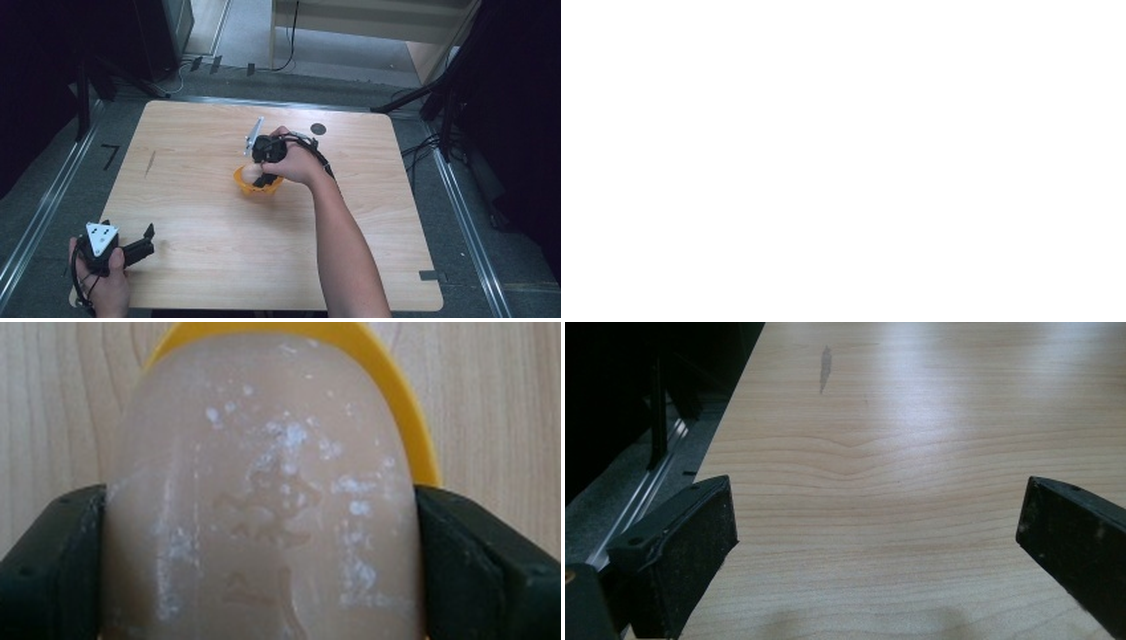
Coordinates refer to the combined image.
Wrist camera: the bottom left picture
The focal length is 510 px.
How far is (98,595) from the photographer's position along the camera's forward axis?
7.8cm

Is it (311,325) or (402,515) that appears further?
(311,325)

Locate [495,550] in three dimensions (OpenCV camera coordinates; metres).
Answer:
(0.030, 0.010, 0.074)

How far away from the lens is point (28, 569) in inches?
2.46

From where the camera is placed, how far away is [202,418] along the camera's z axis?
0.073 m

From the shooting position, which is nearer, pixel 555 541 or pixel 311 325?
pixel 311 325

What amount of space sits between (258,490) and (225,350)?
0.025 meters

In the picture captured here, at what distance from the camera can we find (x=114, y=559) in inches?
2.91

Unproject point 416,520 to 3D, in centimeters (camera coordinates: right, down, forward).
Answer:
(2.2, 0.7, 8.8)

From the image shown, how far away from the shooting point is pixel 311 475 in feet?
0.235

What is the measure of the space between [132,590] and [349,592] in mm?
30

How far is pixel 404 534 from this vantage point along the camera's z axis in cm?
8.1

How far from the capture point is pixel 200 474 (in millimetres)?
70

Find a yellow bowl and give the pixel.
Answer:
[395, 392]

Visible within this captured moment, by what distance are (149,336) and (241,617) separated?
0.131 metres

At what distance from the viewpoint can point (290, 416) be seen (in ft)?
0.241

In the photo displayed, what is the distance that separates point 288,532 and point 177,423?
0.90 inches

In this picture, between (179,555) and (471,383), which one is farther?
(471,383)
